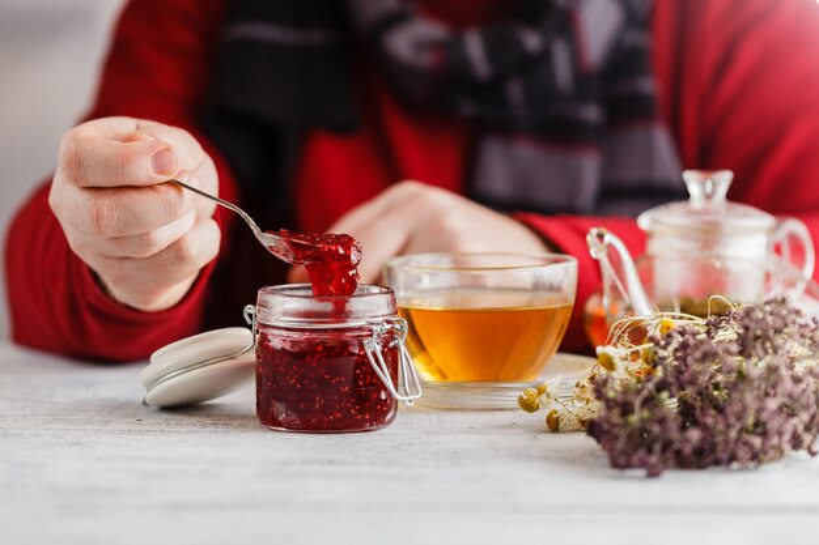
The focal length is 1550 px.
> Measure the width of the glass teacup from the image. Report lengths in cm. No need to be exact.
Best guess: 10 cm.
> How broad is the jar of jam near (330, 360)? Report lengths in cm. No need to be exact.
It's about 8 cm across.
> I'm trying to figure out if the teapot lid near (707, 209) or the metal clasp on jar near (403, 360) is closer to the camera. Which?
The metal clasp on jar is nearer.
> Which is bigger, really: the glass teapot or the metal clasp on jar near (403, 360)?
I'd go with the glass teapot.
